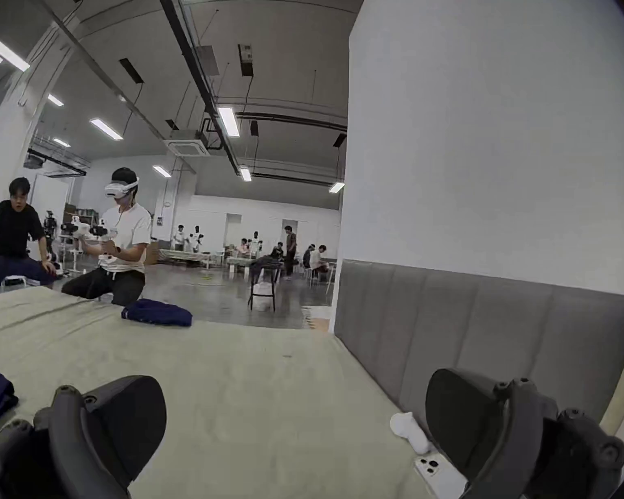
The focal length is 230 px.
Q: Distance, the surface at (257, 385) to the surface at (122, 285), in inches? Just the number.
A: 45.9
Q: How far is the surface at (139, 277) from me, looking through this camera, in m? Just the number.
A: 1.280
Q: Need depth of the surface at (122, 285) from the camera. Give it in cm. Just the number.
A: 110.2
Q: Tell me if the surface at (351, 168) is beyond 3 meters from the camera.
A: No
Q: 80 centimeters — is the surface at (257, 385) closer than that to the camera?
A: Yes
